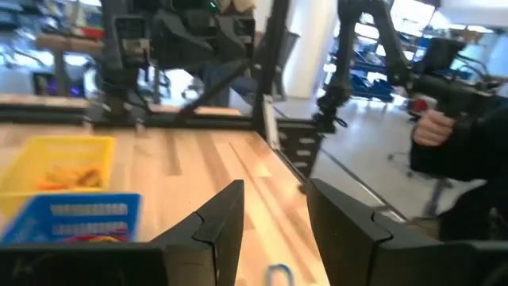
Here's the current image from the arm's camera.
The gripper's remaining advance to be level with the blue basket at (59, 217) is 15.2 centimetres.
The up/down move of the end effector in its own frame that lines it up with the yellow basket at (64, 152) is 9.4 centimetres down.
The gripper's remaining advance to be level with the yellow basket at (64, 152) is 28.2 centimetres.
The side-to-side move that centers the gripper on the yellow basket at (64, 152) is 31.8 centimetres left.
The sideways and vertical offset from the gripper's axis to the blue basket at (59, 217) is 23.9 centimetres left and 12.4 centimetres down.
